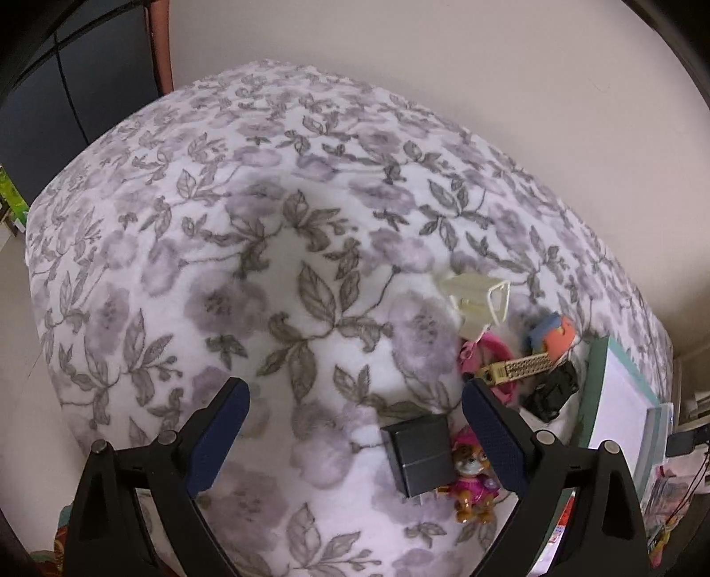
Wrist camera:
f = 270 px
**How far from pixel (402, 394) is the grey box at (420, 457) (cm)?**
5.6 cm.

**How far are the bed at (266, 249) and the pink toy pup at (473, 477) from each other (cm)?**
24.9 cm.

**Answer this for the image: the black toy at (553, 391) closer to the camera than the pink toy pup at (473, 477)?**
No.

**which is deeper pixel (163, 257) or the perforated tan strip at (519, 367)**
Pixel (163, 257).

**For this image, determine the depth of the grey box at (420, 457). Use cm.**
14.9 cm.

